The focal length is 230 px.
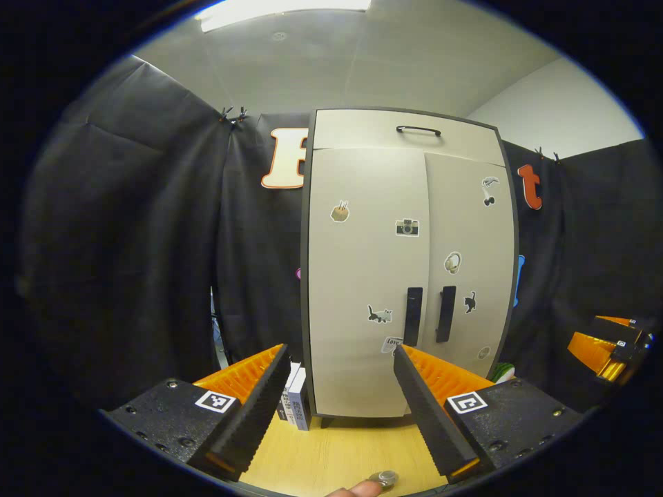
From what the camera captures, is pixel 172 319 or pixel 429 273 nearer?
pixel 429 273

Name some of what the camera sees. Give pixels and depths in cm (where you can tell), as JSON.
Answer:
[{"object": "cabinet", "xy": [407, 268], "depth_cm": 42.1}, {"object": "table", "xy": [338, 454]}]

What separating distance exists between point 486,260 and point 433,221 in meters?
0.17

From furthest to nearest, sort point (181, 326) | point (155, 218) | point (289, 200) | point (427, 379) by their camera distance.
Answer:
point (289, 200) > point (181, 326) > point (155, 218) > point (427, 379)

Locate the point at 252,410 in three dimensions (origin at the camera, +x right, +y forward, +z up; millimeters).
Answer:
(-36, 67, -80)

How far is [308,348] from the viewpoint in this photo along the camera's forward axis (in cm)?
45.6

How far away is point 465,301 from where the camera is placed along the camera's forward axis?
0.42m

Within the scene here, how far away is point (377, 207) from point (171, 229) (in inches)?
23.37

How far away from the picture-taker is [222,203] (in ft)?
2.67

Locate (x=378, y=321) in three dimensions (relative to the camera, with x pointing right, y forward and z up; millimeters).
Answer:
(97, 426, -171)

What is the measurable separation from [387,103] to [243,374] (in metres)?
2.51

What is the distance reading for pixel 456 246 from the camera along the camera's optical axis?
1.379 feet

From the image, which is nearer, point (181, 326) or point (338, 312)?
point (338, 312)

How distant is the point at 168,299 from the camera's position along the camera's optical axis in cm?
51.2

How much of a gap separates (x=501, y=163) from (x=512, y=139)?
159.6 cm

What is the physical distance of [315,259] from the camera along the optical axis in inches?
17.90

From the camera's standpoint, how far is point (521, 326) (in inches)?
26.66

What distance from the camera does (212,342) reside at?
72.6 centimetres
